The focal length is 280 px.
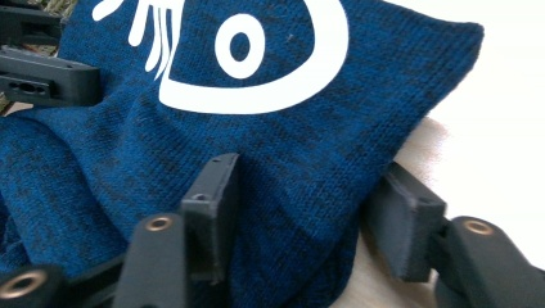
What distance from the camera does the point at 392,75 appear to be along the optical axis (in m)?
0.08

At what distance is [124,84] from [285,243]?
0.13 m

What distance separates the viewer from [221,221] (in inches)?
2.83

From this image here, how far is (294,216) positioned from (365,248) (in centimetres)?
2.7

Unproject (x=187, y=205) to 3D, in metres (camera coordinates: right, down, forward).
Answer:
(-0.021, 0.013, 0.068)

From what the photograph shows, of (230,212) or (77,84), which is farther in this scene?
(77,84)

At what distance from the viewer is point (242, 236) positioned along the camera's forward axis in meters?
0.09

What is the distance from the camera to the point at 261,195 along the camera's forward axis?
0.09 meters

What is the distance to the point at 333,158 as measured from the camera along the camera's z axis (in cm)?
8.3

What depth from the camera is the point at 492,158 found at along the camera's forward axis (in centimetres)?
10.2

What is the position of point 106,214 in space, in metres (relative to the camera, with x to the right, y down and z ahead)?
(-0.066, 0.024, 0.110)

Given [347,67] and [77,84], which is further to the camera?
[77,84]

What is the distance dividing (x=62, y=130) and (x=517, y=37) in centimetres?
21.0

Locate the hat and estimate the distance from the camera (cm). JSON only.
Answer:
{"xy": [270, 148], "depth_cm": 9.6}

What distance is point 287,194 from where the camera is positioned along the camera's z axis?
0.290 feet

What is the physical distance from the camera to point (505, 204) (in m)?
0.10

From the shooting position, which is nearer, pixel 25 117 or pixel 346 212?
pixel 346 212

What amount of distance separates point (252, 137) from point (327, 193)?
0.03 metres
